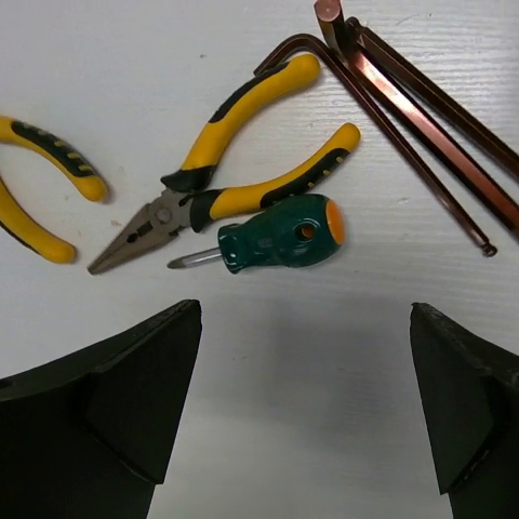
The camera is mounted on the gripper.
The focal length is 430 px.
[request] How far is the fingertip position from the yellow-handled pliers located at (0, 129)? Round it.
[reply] Around 20 cm, I'd say.
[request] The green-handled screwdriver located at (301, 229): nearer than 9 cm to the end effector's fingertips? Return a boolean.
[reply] true
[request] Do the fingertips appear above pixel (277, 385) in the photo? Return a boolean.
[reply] True.
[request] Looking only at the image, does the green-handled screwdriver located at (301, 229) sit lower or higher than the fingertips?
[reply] In the image, the green-handled screwdriver located at (301, 229) appears higher than the fingertips.
